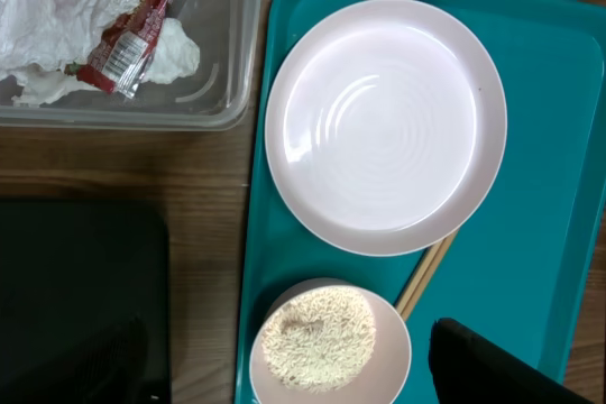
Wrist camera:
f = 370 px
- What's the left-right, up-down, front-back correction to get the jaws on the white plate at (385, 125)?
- Head 7cm right, 0cm up and 21cm forward.
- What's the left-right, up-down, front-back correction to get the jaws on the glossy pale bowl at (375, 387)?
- Head 7cm right, 19cm down and 12cm forward.
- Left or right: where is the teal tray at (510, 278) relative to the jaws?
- The answer is right.
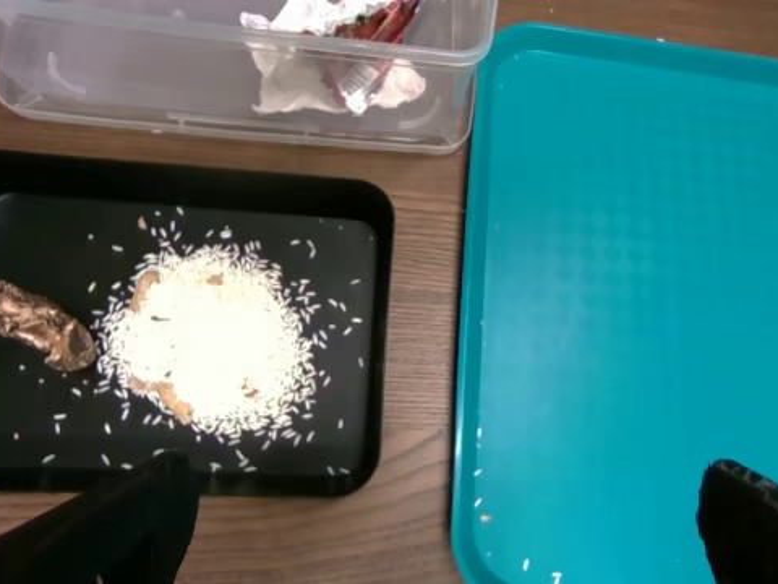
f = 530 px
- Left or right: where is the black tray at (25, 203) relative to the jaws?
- The answer is left.
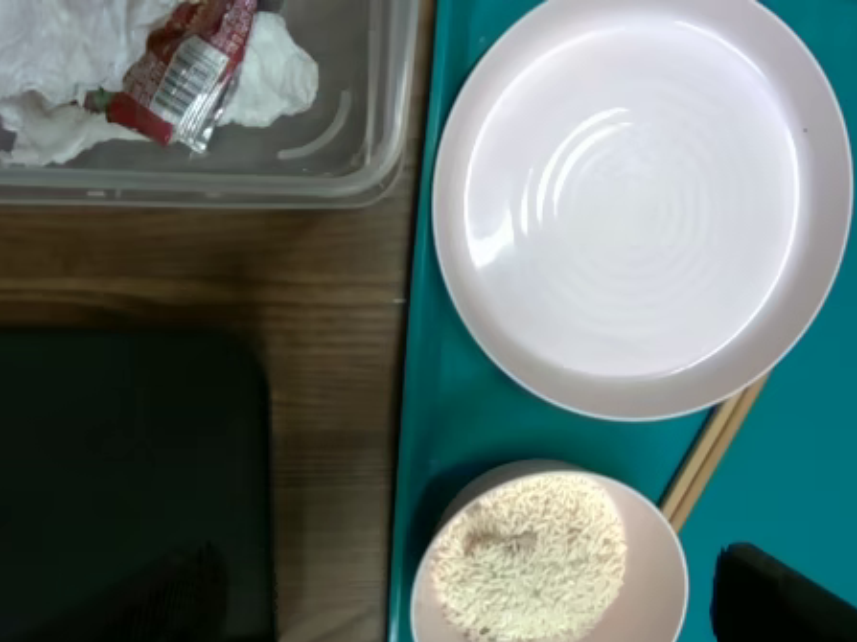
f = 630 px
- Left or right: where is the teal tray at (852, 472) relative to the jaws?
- The answer is right.
